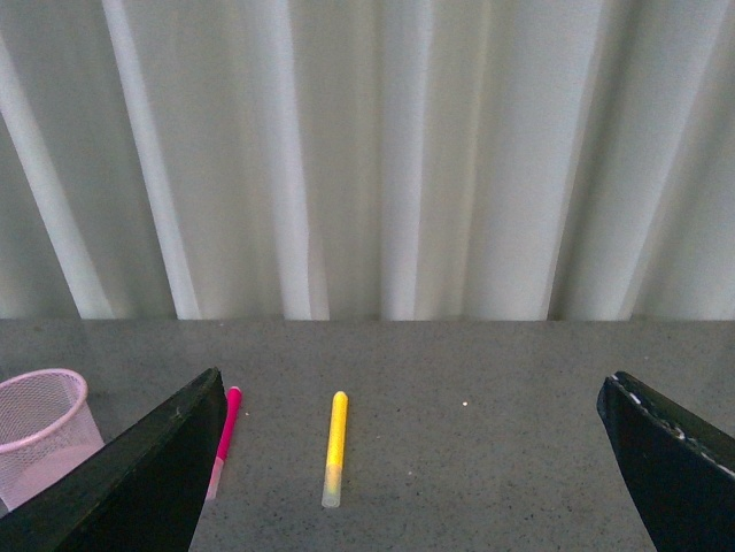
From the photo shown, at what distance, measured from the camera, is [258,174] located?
59.3 cm

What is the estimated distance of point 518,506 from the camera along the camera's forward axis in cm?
39.3

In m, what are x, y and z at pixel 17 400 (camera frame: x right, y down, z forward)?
(-0.298, 0.101, 0.385)

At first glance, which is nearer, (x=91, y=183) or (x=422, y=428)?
(x=422, y=428)

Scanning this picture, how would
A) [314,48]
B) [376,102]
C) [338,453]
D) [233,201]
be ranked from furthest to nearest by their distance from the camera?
[233,201] → [376,102] → [314,48] → [338,453]

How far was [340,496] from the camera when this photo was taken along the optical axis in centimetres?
40.3

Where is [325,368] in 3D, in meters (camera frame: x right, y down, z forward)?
(-0.052, 0.106, 0.561)

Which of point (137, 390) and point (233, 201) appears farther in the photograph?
point (233, 201)

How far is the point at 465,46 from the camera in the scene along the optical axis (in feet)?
1.649

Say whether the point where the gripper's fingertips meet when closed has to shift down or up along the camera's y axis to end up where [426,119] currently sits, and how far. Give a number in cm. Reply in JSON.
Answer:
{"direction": "up", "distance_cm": 20.7}

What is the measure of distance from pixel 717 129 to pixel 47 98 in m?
0.773

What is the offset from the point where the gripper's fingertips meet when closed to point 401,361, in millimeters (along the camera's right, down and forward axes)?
(34, 77, 470)

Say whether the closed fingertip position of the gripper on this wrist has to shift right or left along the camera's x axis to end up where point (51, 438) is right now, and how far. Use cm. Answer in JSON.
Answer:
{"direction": "left", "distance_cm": 24.7}

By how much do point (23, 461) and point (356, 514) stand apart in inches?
10.23

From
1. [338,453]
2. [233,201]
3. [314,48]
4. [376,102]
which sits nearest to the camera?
[338,453]

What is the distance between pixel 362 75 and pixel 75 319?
530 mm

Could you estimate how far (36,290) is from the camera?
672mm

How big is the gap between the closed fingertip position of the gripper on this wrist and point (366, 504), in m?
0.342

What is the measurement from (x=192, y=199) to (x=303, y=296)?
7.59 inches

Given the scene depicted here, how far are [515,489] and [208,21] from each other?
22.34 inches

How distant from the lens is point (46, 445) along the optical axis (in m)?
0.341

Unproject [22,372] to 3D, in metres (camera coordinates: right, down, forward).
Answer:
(-0.428, 0.112, 0.560)

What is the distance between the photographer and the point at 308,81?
507mm

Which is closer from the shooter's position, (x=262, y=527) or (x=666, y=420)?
(x=666, y=420)

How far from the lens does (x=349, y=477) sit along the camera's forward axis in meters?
0.419

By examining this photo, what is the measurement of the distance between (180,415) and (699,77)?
0.591m

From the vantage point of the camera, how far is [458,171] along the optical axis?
0.582 meters
